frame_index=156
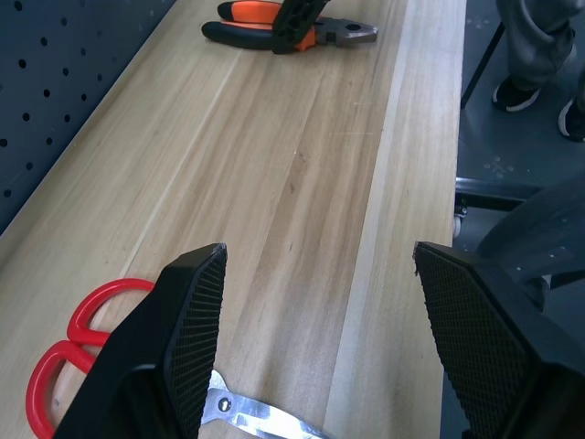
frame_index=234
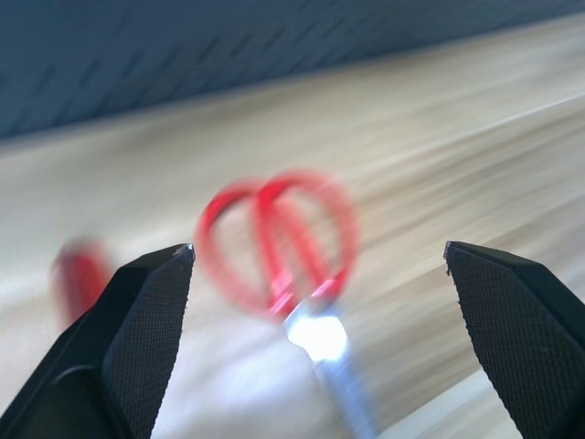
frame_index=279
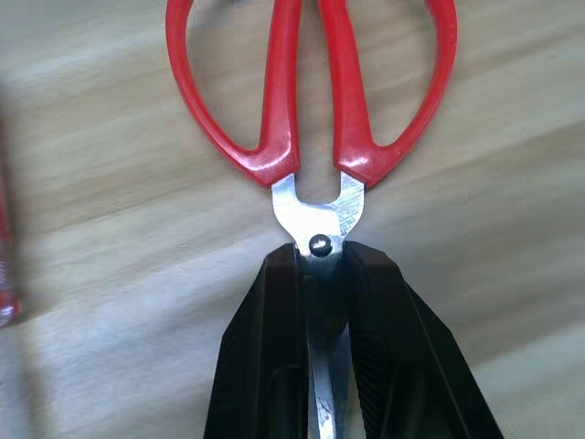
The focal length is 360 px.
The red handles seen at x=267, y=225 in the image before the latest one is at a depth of 8.6 in.
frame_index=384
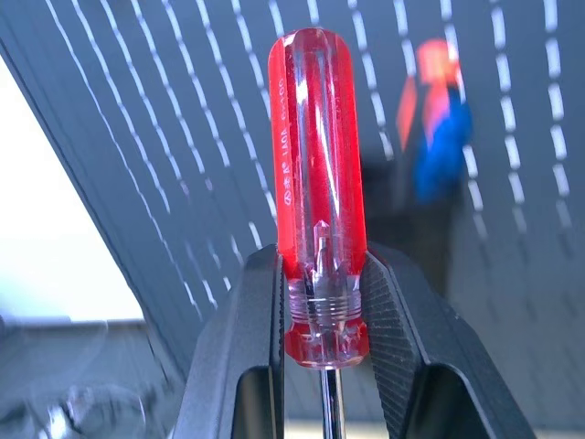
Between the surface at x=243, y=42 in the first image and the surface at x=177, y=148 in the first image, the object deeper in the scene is the surface at x=243, y=42 in the first image.
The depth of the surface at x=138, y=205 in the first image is 9.7 in.
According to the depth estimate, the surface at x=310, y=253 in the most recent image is 3.7 in from the camera.
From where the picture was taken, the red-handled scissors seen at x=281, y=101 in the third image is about 4.0 in away.
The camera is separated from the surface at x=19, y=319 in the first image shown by 8.6 in.
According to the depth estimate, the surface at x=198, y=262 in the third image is 4.2 in from the camera.
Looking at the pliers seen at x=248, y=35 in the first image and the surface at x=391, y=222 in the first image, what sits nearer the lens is the surface at x=391, y=222 in the first image.
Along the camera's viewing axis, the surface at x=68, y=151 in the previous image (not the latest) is 4.4 in out.
